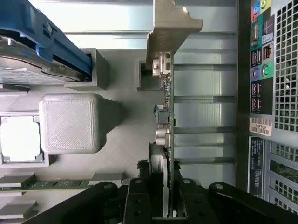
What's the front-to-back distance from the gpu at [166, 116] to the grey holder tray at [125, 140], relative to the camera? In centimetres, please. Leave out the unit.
9.4
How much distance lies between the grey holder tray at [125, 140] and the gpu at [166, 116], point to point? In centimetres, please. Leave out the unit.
10.8
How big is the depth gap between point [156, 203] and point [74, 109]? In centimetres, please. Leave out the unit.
3.4
